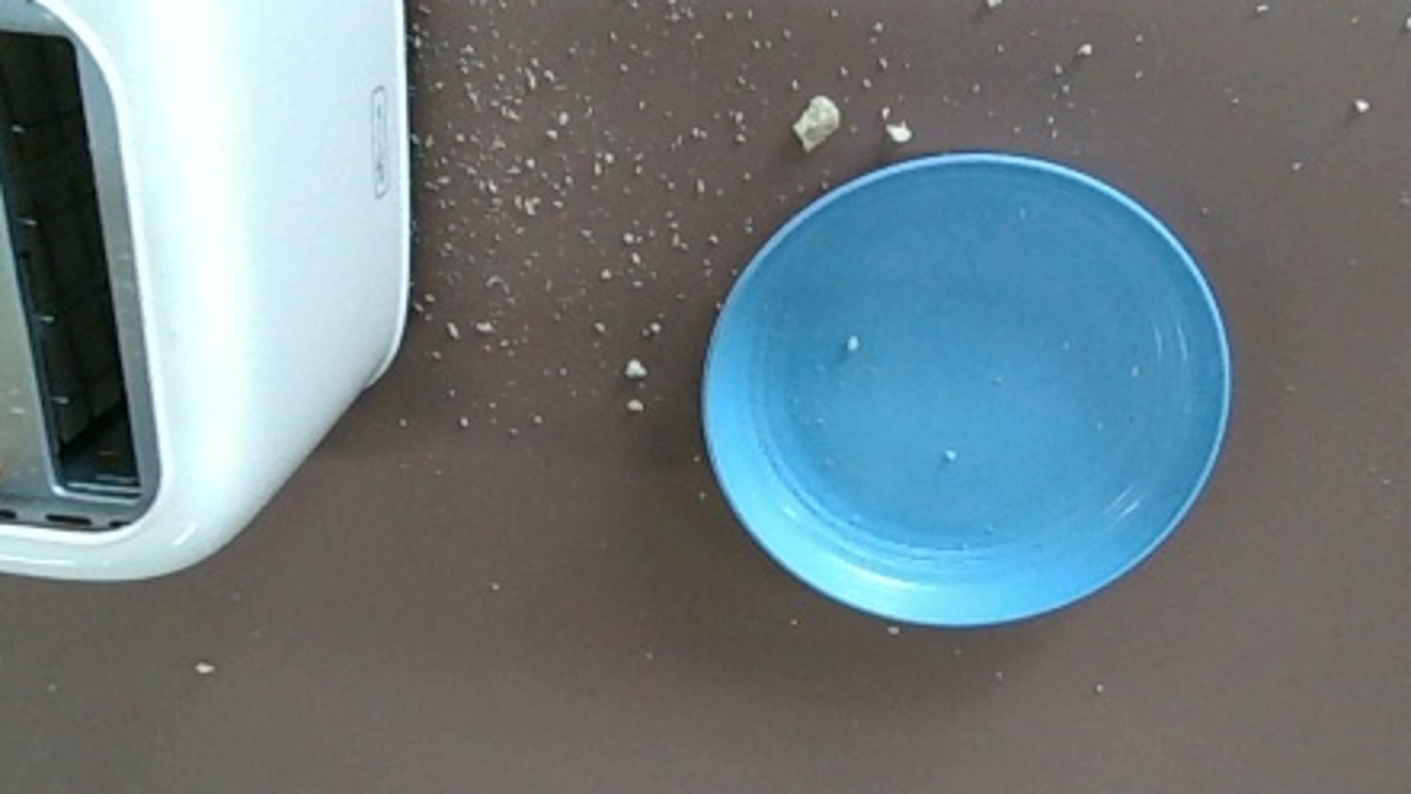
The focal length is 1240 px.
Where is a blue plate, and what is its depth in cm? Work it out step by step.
Pixel: (967, 392)
Opposite edges: (702, 390), (1230, 390)
Apparent span = 1230 - 702 = 528 px
Physical span ≈ 19.7 cm
Distance = focal length × physical span / apparent span = 1240 × 19.7 / 528 = 46.3 cm
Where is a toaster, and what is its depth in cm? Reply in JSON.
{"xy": [190, 88], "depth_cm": 29.9}
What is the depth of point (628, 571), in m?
0.538
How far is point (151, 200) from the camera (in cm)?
30.5
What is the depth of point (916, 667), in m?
0.552
